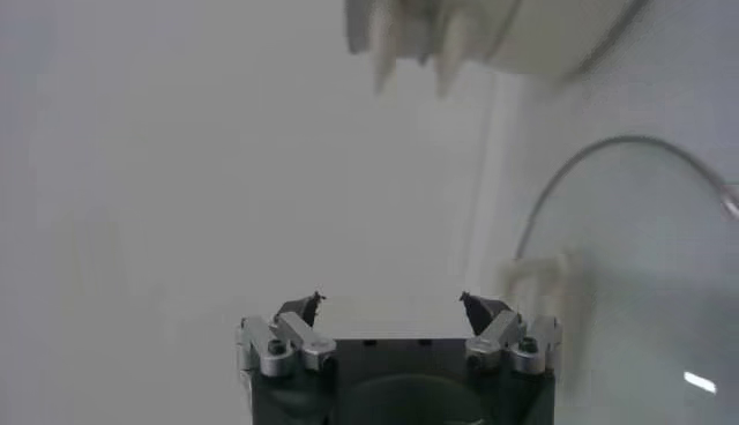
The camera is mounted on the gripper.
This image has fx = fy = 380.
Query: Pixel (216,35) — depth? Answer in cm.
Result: 62.6 cm
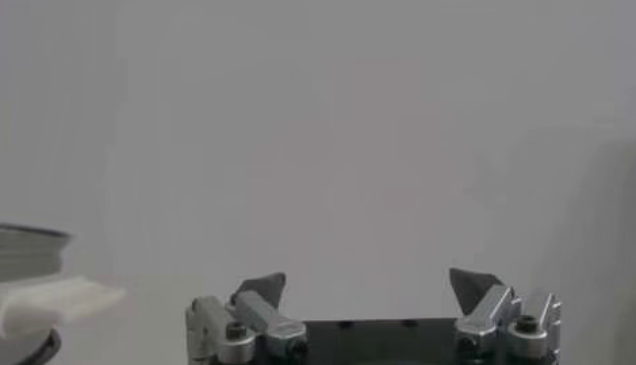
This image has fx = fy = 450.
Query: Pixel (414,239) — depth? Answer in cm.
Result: 58.4 cm
